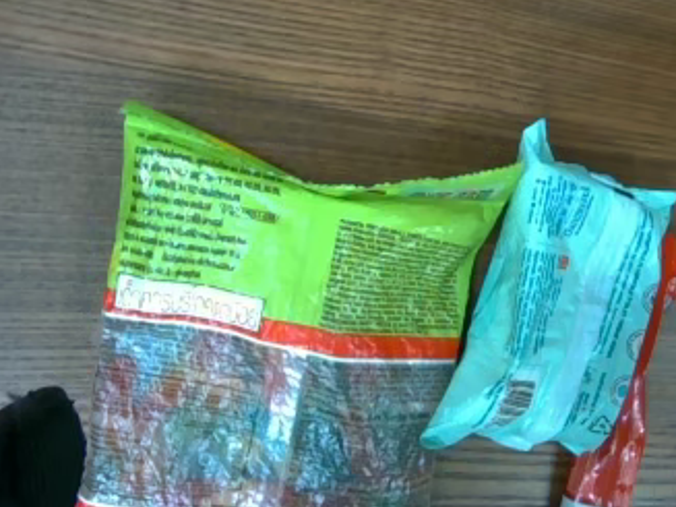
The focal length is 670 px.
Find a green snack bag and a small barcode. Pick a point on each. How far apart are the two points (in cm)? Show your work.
Green snack bag: pixel (286, 288), depth ≈ 22.9 cm
Small barcode: pixel (515, 400), depth ≈ 24.5 cm
Gap across the image ≈ 9.2 cm
Depth gap = 24.5 - 22.9 = 1.6 cm
Distance = sqrt(gap across the image^2 + depth gap^2) = sqrt(9.2^2 + 1.6^2) = 9.3 cm
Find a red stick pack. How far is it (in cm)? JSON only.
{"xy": [604, 474], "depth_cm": 28.3}
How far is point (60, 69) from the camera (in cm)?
23.4
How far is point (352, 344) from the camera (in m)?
0.23
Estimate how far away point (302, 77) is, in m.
0.26
